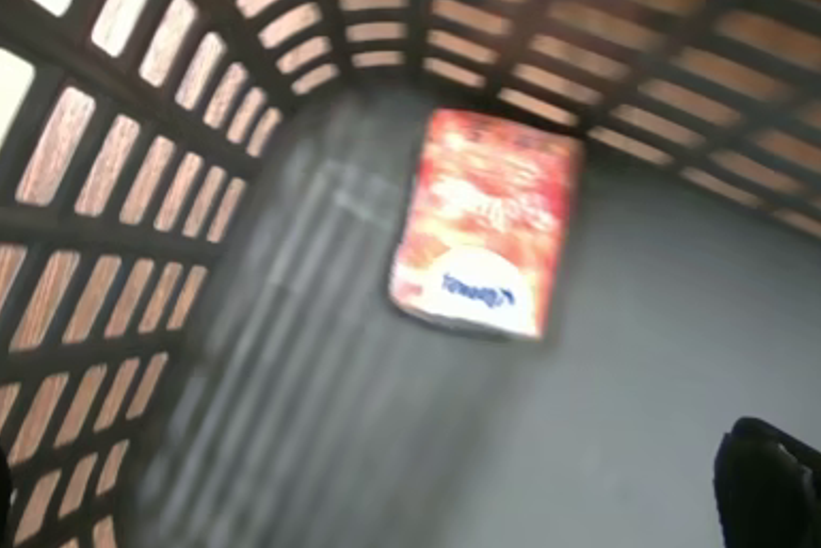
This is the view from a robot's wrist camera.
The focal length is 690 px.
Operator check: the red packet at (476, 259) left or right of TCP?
right
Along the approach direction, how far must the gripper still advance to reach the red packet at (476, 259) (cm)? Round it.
15 centimetres
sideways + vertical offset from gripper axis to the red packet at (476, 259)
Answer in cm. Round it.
4 centimetres to the right; 5 centimetres down
